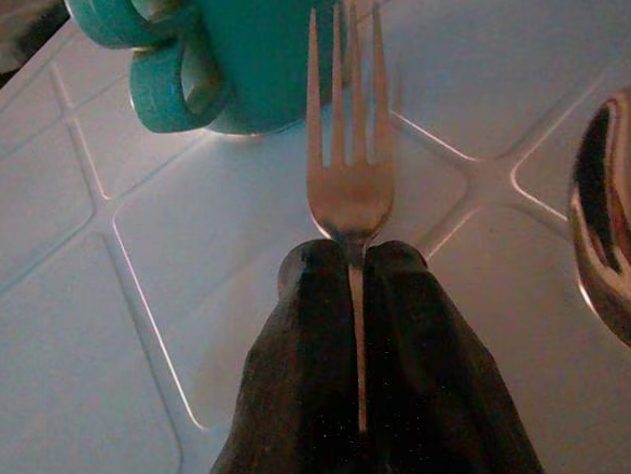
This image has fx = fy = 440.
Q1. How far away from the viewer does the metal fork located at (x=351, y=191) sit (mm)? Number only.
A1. 120

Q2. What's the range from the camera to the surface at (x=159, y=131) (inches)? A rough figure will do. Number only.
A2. 5

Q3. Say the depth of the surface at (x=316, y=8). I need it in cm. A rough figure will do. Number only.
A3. 13

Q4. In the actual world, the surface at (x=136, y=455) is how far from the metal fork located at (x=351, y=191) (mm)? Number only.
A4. 83

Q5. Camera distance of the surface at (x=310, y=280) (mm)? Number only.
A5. 79

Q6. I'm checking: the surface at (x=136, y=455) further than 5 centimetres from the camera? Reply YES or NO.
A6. YES.

